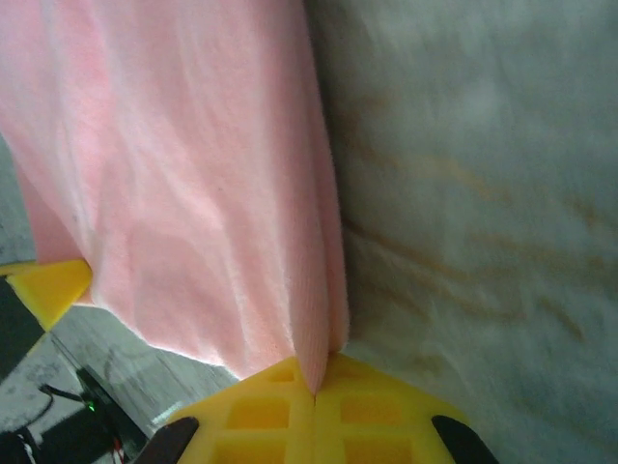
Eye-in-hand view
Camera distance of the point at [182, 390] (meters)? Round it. 0.21
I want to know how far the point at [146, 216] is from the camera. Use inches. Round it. 6
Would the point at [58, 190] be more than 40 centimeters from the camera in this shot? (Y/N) N
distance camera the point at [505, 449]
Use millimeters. 72
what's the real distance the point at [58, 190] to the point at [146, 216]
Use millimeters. 102
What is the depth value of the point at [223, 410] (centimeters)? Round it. 7
